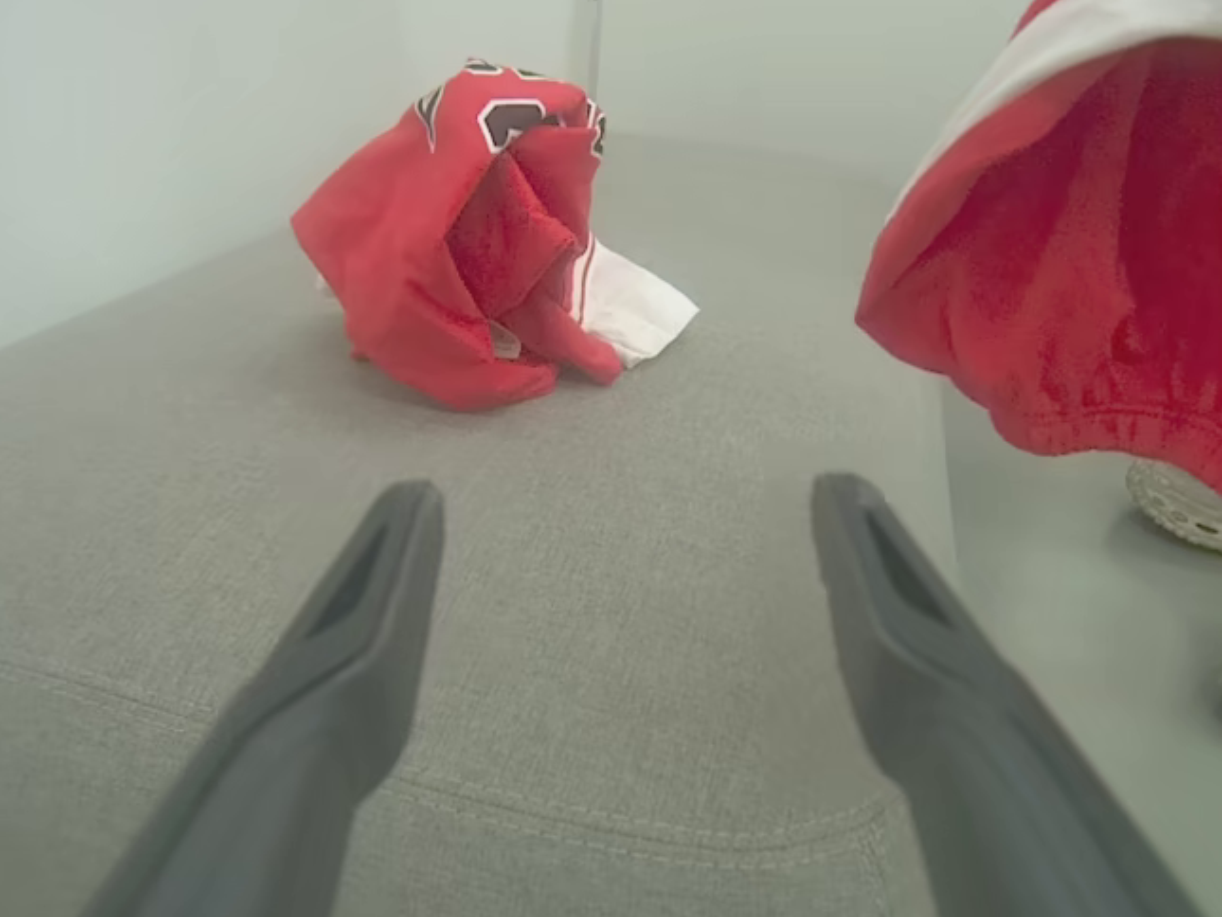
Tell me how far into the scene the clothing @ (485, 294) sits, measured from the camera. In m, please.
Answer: 0.417 meters
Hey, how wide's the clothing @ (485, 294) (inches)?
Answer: 4.9 inches
